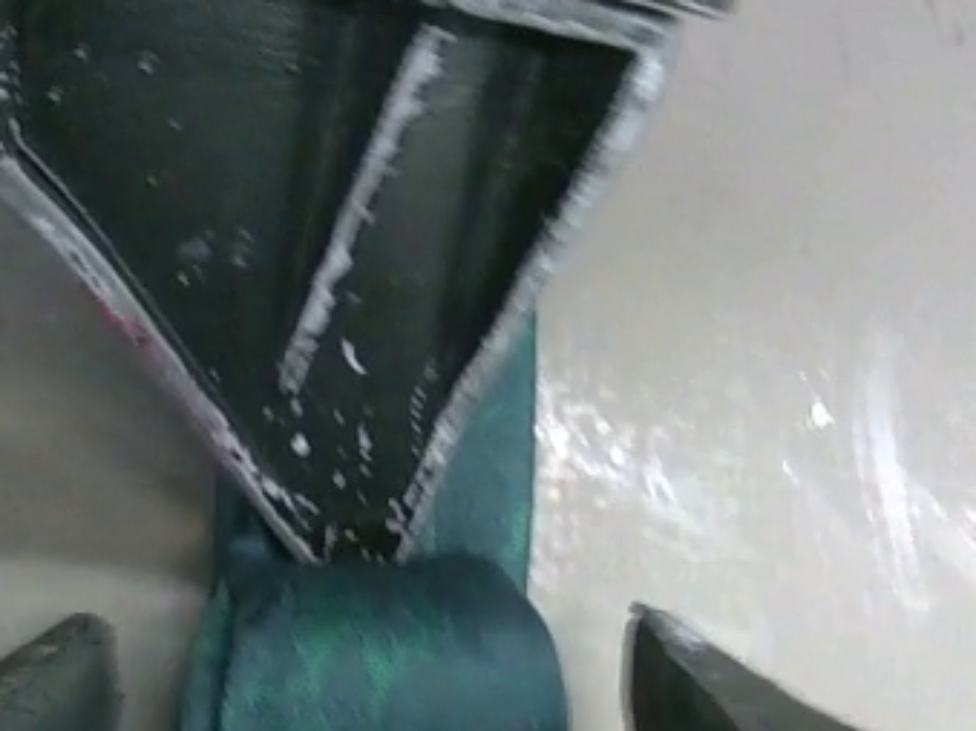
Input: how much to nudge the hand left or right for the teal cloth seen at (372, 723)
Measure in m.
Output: right by 0.001
